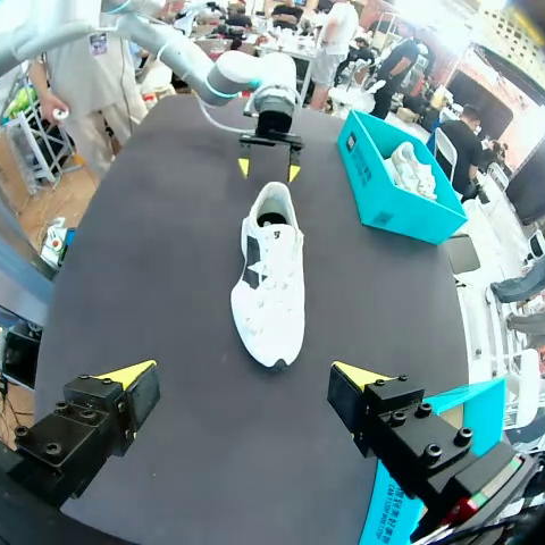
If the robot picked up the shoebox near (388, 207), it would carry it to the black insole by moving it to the left in the frame.
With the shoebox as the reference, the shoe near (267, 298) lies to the left in the picture.
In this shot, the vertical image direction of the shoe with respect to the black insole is down.
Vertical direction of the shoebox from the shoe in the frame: up
